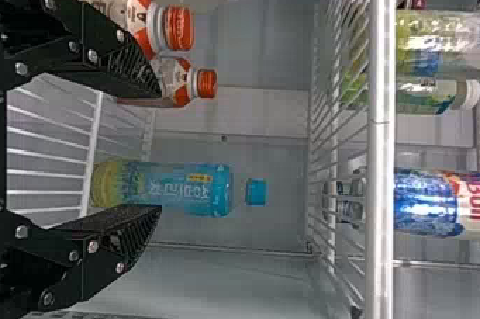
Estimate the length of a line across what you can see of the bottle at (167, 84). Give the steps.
Actual size ≈ 6.0 cm
Opposite edges: (167, 58), (167, 107)
Apparent size = 107 - 58 = 49 px
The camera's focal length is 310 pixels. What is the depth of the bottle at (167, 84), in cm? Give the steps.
Depth = focal length × actual size / apparent size = 310 × 6.0 / 49 = 38.0 cm
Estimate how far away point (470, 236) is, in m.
0.221
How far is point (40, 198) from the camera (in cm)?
29.7
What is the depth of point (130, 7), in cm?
24.4
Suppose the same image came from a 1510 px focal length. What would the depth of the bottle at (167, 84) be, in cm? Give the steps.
Depth = focal length × actual size / apparent size = 1510 × 6.0 / 49 = 184.9 cm
